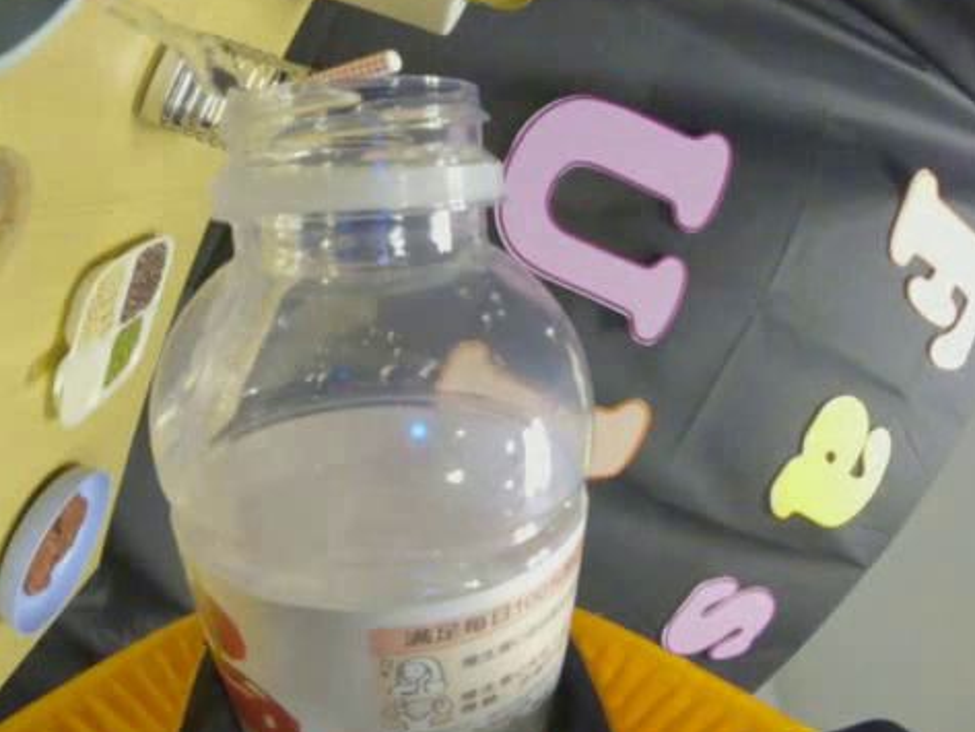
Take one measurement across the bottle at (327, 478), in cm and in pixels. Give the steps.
Real size ≈ 6.0 cm
Endpoints: (161, 478), (582, 478)
Apparent size = 582 - 161 = 421 px
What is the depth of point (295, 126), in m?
0.084
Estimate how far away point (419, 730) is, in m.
0.089
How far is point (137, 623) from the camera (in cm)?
88.1
